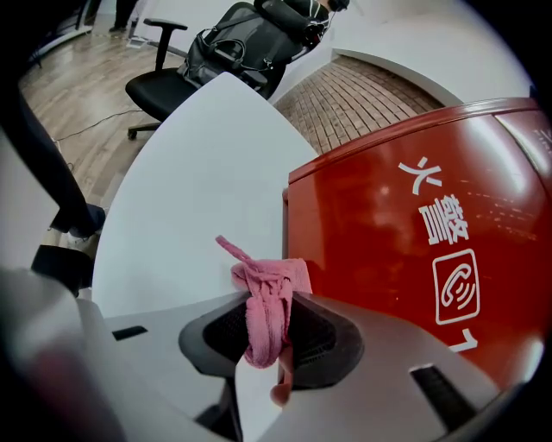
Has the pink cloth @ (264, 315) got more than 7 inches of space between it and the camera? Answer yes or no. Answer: no
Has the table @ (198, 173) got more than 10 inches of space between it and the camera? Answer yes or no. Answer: no
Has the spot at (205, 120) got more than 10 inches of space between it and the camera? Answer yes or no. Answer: no
